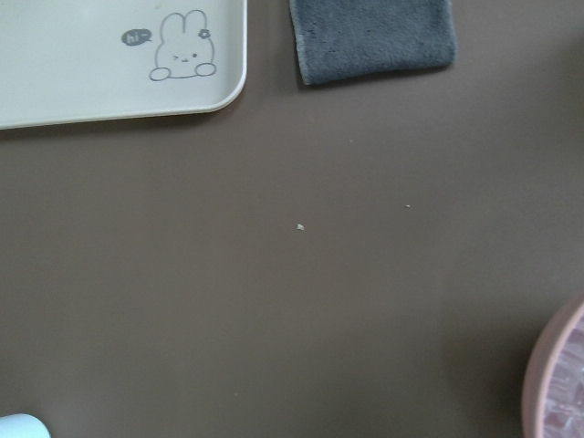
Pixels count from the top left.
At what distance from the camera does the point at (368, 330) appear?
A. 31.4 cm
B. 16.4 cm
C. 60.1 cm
A
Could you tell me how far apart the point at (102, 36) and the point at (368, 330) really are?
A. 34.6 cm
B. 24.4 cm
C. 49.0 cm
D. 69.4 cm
A
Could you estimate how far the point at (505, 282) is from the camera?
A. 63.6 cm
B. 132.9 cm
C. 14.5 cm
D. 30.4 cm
D
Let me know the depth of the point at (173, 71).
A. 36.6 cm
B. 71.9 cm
A
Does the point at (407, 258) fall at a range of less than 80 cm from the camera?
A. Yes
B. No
A
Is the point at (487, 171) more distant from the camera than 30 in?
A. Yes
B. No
B
